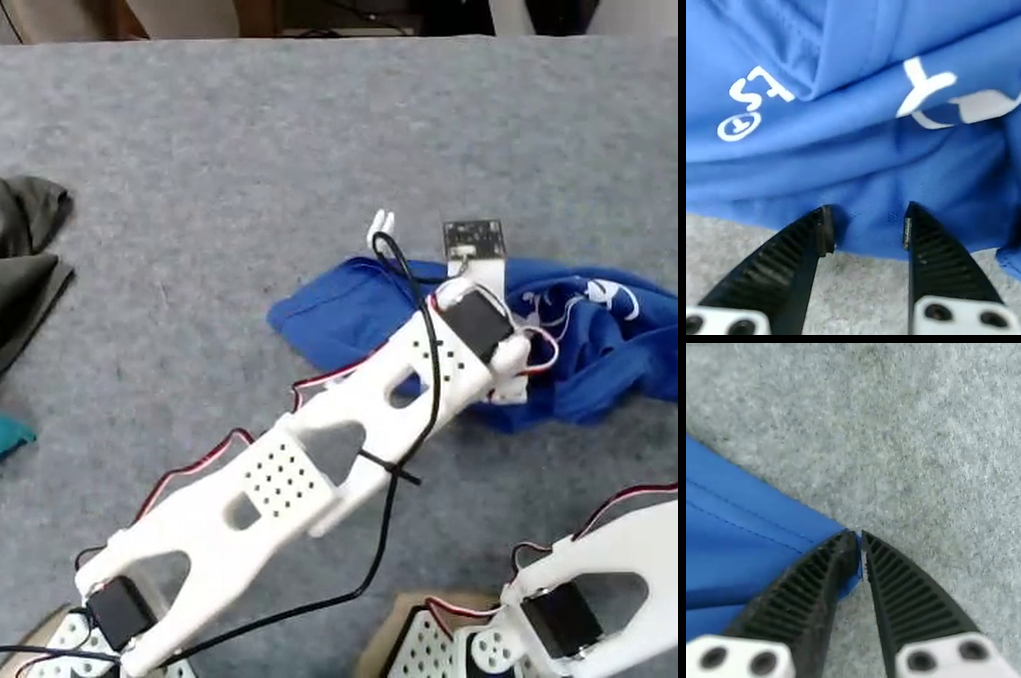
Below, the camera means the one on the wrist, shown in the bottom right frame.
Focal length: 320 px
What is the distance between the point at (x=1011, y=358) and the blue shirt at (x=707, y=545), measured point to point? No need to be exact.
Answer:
17cm
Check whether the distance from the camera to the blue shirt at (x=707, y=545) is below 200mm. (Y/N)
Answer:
Y
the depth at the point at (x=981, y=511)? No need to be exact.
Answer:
17cm
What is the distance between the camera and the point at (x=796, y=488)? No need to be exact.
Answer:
13cm
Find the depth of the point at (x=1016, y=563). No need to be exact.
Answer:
18cm
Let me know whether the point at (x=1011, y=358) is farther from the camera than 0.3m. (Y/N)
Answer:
N
